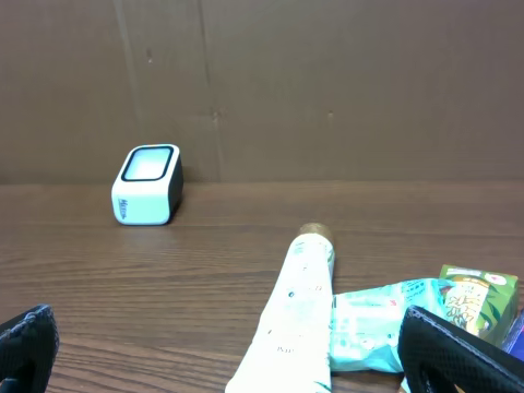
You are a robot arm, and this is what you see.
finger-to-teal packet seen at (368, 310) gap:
241 millimetres
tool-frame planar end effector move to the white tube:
right 42 millimetres / down 149 millimetres
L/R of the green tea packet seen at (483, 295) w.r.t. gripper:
right
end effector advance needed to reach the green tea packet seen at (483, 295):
138 millimetres
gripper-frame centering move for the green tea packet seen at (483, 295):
right 193 millimetres / down 107 millimetres
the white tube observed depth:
256 millimetres
